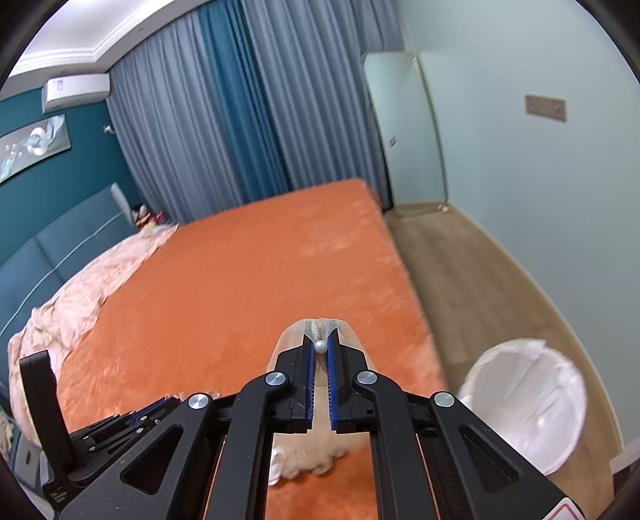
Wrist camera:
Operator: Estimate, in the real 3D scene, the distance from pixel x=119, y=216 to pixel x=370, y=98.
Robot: Roughly 2.30 meters.
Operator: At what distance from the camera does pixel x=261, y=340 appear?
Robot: Roughly 0.55 meters.
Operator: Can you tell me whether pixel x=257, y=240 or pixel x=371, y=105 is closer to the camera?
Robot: Pixel x=257, y=240.
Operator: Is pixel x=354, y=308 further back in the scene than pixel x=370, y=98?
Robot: Nope.
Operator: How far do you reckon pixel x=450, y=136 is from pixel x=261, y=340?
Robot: Roughly 1.84 meters.
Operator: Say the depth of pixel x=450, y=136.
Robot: Roughly 1.48 meters.
